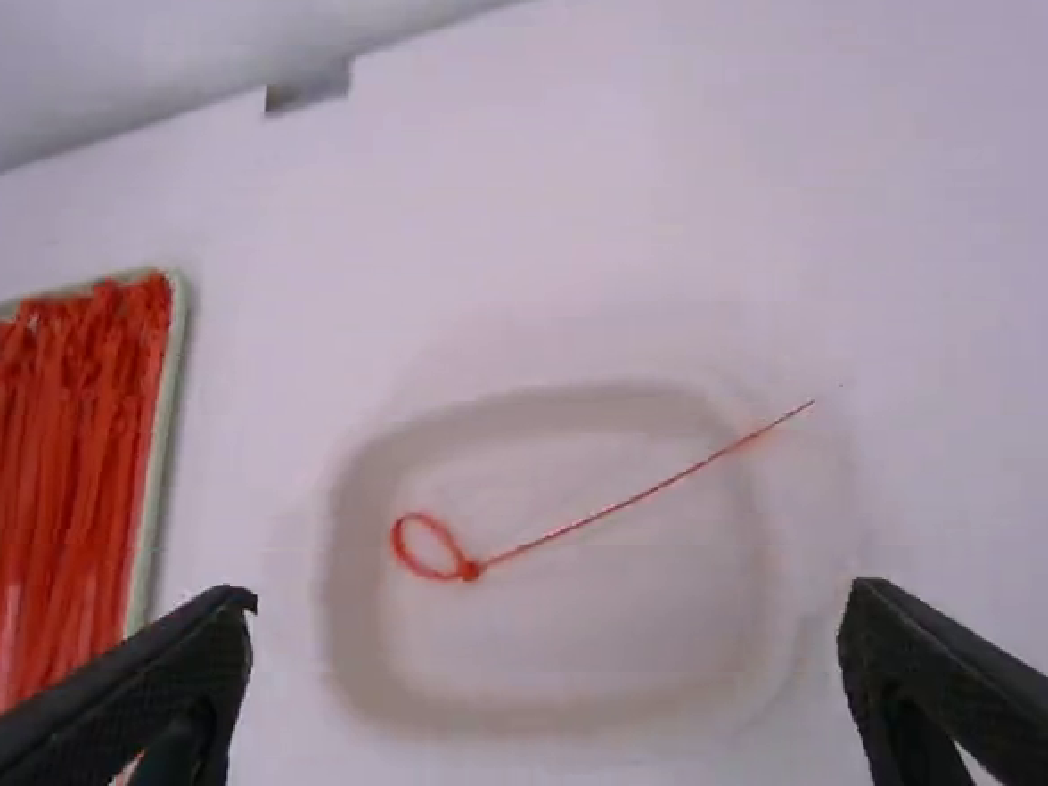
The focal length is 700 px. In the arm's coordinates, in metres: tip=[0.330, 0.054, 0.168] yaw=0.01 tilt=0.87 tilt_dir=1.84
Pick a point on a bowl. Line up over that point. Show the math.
Bowl: at (651, 633)
Going straight down, the gripper lands at: (707, 637)
Gap right in the image ~ -0.022 m
Gap up in the image ~ 0.002 m
Image right, in the arm's axes = (cos(yaw), sin(yaw)) = (cos(0.01), sin(0.01)) = (1.000, 0.010)
Image up, in the arm's axes = (-sin(yaw), cos(yaw)) = (-0.010, 1.000)
Move = gap right * image right + gap up * image up = -0.022 * (1.000, 0.010) + 0.002 * (-0.010, 1.000) = (-0.022, 0.002) m
New position = tip + move = (0.330, 0.054) + (-0.022, 0.002) = (0.308, 0.056) m
Distance to move = sqrt((-0.022)**2 + 0.002**2) = 0.022 m
Lined up before the move (within 0.02 m)? 0.022 >= 0.02, so no
